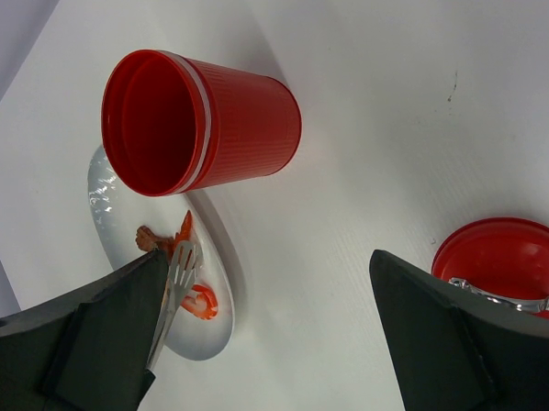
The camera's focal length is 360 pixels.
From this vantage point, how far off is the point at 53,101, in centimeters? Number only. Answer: 57
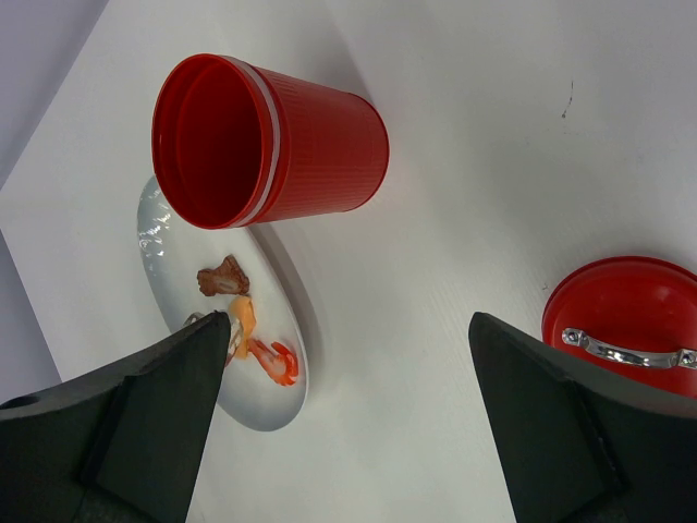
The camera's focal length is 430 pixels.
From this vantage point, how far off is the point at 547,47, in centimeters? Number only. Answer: 28
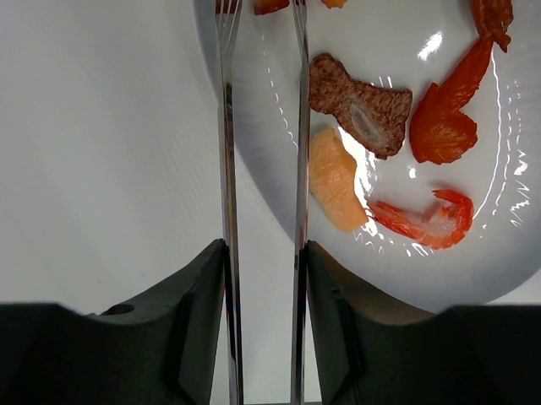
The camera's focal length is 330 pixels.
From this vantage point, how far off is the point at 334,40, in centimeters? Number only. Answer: 20
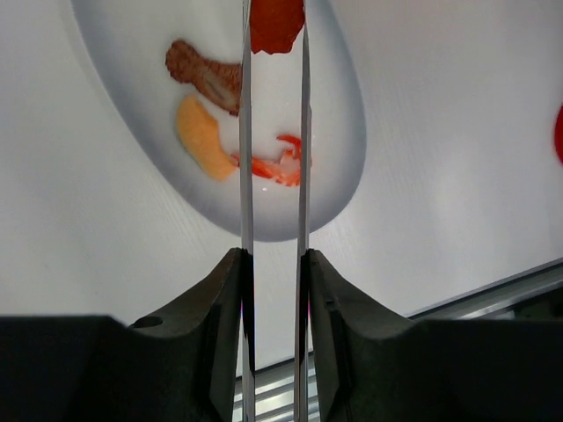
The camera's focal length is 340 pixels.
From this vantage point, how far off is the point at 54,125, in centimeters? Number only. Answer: 31
